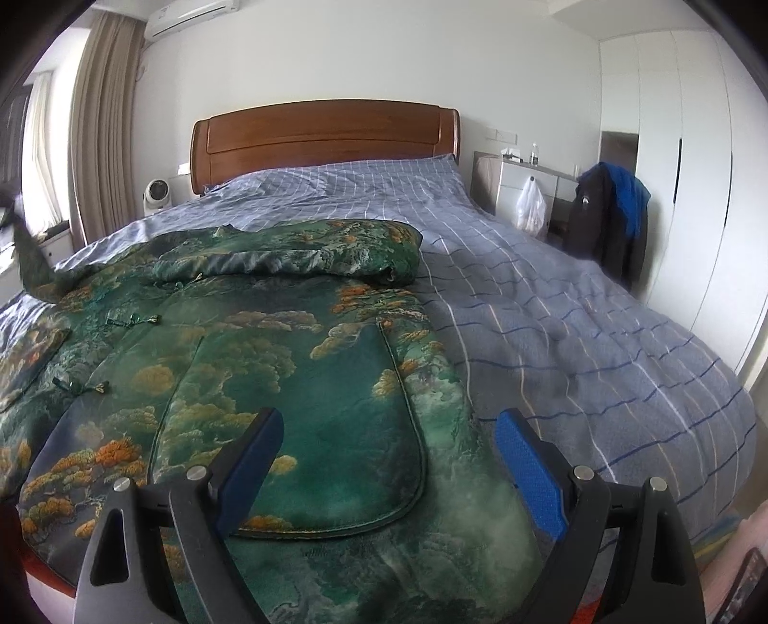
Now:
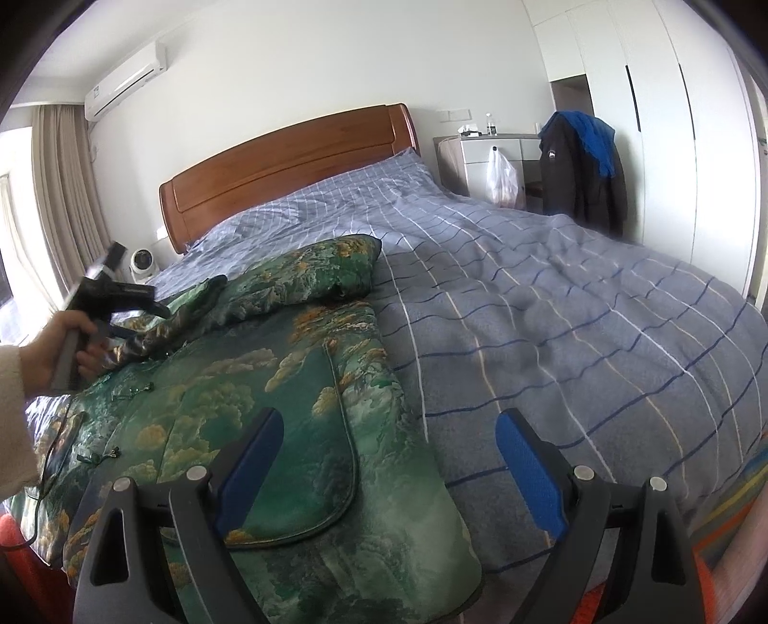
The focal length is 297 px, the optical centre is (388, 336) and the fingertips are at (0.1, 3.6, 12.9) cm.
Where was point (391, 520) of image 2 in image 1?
[468, 518]
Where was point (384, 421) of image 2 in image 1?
[457, 417]
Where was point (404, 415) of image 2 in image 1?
[474, 415]
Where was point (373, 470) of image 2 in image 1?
[449, 465]
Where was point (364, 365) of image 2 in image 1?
[428, 355]
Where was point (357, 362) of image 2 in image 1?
[421, 350]
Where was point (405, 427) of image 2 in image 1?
[476, 427]
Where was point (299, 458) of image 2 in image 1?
[355, 441]
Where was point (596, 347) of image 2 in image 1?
[618, 391]
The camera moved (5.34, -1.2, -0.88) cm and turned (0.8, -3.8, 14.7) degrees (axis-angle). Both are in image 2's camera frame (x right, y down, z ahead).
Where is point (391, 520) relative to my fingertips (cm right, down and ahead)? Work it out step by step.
In image 1: (468, 518)
Lens distortion: too large to triangulate
Depth by eye ≈ 10.3 cm
Right of the camera ≈ 0.1 cm
Down from the camera ≈ 7.4 cm
From the fingertips = (right, down, depth) − fingertips = (0.1, 7.4, 10.3) − (0.1, 3.6, 12.9) = (0.0, 3.8, -2.6) cm
Would closing now pinch that exact spot? no
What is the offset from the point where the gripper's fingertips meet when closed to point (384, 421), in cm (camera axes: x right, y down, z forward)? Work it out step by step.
In image 1: (457, 417)
Lens distortion: small
With the camera's turn undone = (457, 417) rotated by (-0.8, 3.8, -14.7) degrees = (498, 400)
Parallax in x = 498 − 384 = 114 px
Pixels from centre = 498 − 388 = 110 px
Depth = (focal length × move right − pixels from centre × move ahead) / parallax = (297 × 5.34 − 110 × (-0.88)) / 114 = (1585.98 − (-96.8)) / 114 = 1682.78 / 114 = 14.8 cm
Right of the camera ≈ -0.2 cm
Down from the camera ≈ 4.4 cm
From the fingertips = (right, down, depth) − fingertips = (-0.2, 4.4, 14.8) − (0.1, 3.6, 12.9) = (-0.3, 0.8, 1.9) cm
Would closing now pinch that exact spot? no
